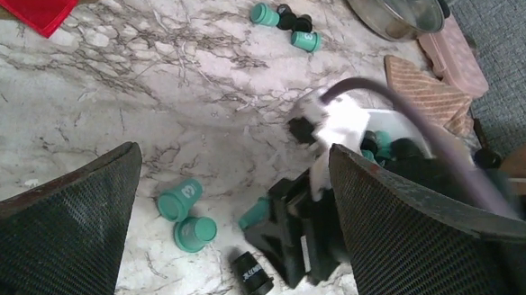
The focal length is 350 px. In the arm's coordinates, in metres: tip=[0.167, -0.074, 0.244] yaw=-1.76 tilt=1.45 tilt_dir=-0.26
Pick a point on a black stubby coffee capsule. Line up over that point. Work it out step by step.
Black stubby coffee capsule: pixel (254, 281)
Where the gripper would land: (110, 246)
Error right in the image ≈ 0.140 m
Error up in the image ≈ -0.026 m
Image right, in the arm's axes = (cos(yaw), sin(yaw)) = (cos(-1.76), sin(-1.76)) = (-0.188, -0.982)
Image up, in the arm's axes = (-sin(yaw), cos(yaw)) = (0.982, -0.188)
Move = error right × image right + error up × image up = 0.140 × (-0.188, -0.982) + (-0.026) × (0.982, -0.188) = (-0.052, -0.133) m
Target = tip + move = (0.167, -0.074) + (-0.052, -0.133) = (0.115, -0.207) m
Distance to move = √((-0.052)² + (-0.133)²) = 0.143 m
Already lined up (within 0.02 m)? 0.143 ≥ 0.02, so no
